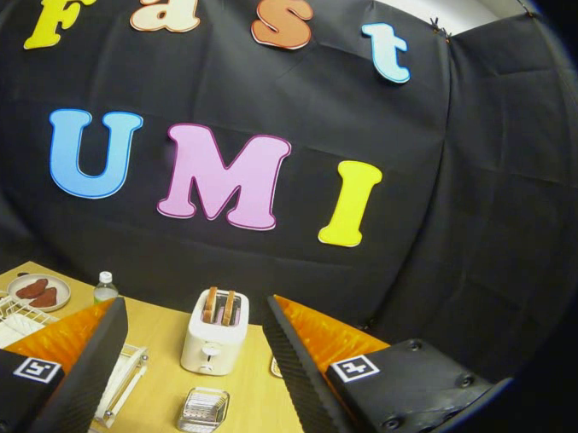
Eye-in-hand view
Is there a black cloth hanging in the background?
Yes, there is.

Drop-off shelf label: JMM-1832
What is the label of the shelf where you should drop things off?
The drop-off shelf label is JMM-1832.

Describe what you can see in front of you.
A light wooden table holds a white toaster with bread in its slots, a small bottle, a white rack and a plate with brown food on it. Behind it hangs a black cloth with colourful letters reading 'Fast UMI'. The two jaws of my gripper reach in from the bottom, with orange inner parts and black-and-white markers.

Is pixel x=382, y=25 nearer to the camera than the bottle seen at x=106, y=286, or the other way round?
bottle seen at x=106, y=286

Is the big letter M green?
No, the big letter M is pink.

